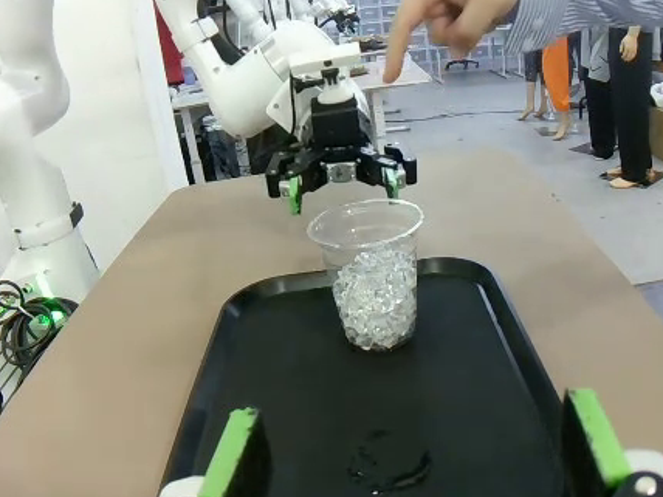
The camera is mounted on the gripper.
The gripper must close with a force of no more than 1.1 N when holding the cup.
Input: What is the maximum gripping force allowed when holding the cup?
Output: The maximum gripping force allowed is 1.1 N.
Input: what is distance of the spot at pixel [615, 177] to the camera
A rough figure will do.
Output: From the viewpoint of this photo, the spot at pixel [615, 177] is 126 in away.
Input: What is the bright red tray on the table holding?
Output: The tray is black, not red; it holds a clear cup.
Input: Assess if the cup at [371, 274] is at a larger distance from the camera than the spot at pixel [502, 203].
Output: No.
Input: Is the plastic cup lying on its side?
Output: No, the cup is standing upright.
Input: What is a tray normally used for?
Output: A tray is normally used for carrying or holding several items together, such as food and drinks.
